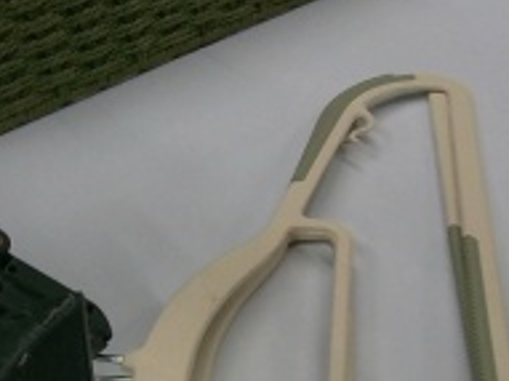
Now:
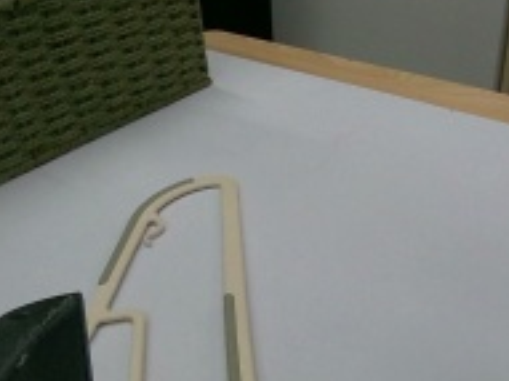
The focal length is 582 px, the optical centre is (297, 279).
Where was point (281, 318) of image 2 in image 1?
out of view
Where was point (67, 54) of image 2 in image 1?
out of view
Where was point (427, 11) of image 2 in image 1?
out of view
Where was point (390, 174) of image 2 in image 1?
out of view
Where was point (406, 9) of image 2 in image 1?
out of view
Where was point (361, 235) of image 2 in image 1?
out of view
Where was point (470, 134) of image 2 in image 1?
out of view
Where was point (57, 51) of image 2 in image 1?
out of view
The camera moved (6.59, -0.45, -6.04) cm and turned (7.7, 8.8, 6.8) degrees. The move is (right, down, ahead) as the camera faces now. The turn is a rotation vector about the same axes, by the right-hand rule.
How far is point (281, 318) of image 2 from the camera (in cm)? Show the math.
Match in image 1: out of view, so can't triangulate
Estimated depth ~ 30.7 cm
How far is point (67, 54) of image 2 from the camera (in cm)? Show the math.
Match in image 1: out of view, so can't triangulate
Estimated depth ~ 43.9 cm
